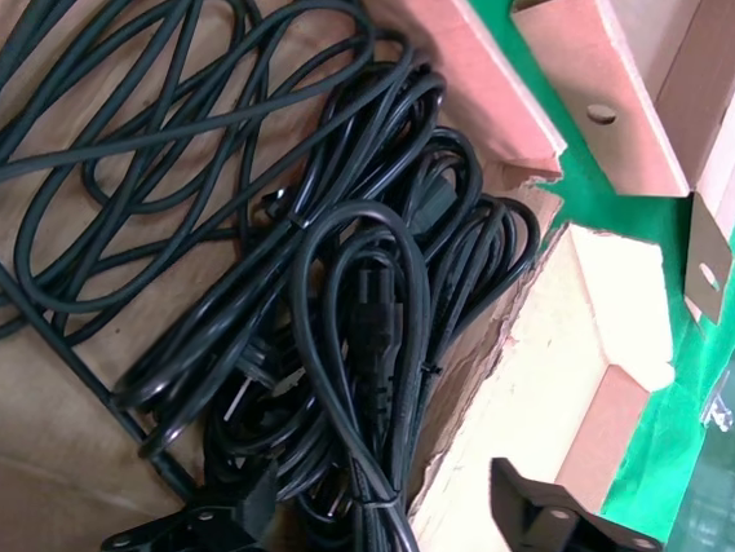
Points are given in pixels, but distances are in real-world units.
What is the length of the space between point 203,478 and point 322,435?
0.057 meters

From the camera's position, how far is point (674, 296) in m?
0.462

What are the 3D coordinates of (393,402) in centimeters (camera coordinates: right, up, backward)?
(1.0, -5.1, -20.3)

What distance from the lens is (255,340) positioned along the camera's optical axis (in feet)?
0.597

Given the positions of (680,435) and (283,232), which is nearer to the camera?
(283,232)

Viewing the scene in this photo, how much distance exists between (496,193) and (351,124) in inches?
4.55

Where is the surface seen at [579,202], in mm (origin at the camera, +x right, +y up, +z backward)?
(151, 52, -360)

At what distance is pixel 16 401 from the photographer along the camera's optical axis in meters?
0.174

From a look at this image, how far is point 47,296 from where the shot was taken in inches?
6.42

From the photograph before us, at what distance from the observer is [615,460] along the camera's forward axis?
383 mm

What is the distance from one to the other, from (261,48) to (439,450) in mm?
199

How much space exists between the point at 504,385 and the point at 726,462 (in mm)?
3033

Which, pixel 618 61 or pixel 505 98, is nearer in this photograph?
pixel 505 98

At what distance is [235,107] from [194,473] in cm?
15.3

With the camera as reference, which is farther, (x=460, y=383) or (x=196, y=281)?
(x=460, y=383)

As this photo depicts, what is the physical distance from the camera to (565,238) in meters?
0.301

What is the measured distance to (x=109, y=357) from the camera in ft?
0.630

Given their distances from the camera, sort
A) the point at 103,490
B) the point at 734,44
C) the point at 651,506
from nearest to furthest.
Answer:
the point at 103,490, the point at 734,44, the point at 651,506

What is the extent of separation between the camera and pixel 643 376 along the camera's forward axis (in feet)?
1.325

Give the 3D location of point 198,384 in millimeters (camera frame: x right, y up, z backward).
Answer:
(-57, -37, -170)

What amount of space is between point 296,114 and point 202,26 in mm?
50

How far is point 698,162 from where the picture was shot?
35.7 cm

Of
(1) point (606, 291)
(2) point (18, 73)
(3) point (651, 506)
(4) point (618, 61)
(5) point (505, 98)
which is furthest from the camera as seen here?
(3) point (651, 506)
